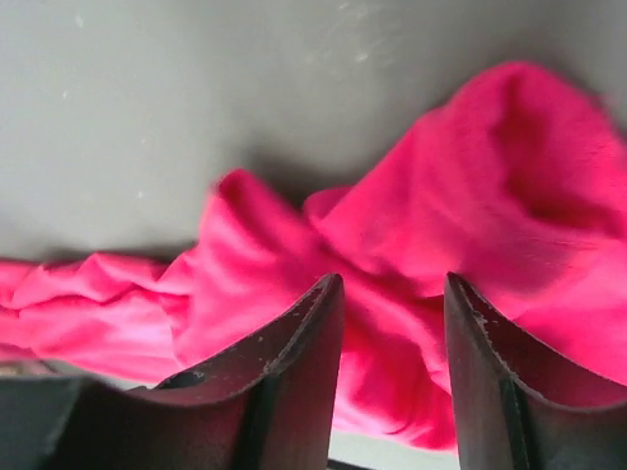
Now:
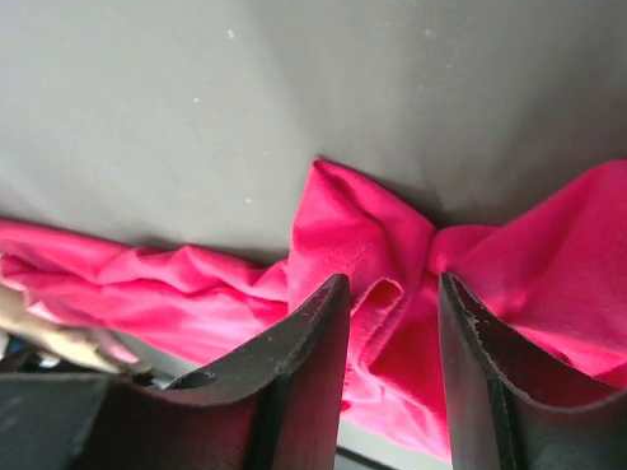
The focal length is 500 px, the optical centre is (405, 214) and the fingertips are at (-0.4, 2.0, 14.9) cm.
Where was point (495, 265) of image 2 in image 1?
[354, 222]
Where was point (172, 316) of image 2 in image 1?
[97, 331]
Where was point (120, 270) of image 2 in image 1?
[34, 290]
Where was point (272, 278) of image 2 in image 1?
[176, 271]
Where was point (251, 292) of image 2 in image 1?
[157, 288]
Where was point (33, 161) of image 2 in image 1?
out of view
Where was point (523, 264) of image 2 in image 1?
[382, 216]
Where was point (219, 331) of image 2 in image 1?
[142, 339]
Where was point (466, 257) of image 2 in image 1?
[327, 220]
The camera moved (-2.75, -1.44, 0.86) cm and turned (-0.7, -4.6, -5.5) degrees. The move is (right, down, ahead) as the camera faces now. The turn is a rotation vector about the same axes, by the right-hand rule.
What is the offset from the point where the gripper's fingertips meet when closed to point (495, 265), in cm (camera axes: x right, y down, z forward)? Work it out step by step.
Match in image 1: (354, 222)
Lens distortion: small
Without the rotation = (354, 222) rotated by (0.7, 4.6, 5.5) degrees = (394, 213)
Disparity in x = 394 - 495 = -101 px
Pixels from centre = 394 - 405 = -11 px
Depth = (focal length * move right - pixels from centre * move ahead) / disparity = (500 * (-2.75) - (-11) * 0.86) / (-101) = (-1375 - (-9.46)) / (-101) = -1365.54 / (-101) = 13.5 cm
Right of the camera = (x - centre x) * depth / focal length = (495 - 405) * 13.5 / 500 = 2.4 cm
Down from the camera = (y - centre y) * depth / focal length = (265 - 214) * 13.5 / 500 = 1.4 cm
Offset = (right, down, depth) - fingertips = (2.4, 1.4, 13.5) - (-0.4, 2.0, 14.9) = (2.8, -0.6, -1.4) cm
Would the fingertips close on that exact spot? maybe
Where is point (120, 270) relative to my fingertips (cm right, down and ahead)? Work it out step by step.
Match in image 1: (34, 290)
Lens distortion: too large to triangulate
Depth by eye ≈ 31.0 cm
Right of the camera ≈ -17.9 cm
Down from the camera ≈ 3.5 cm
Offset = (right, down, depth) - fingertips = (-17.9, 3.5, 31.0) - (-0.4, 2.0, 14.9) = (-17.5, 1.5, 16.1) cm
Would the fingertips close on that exact spot? no
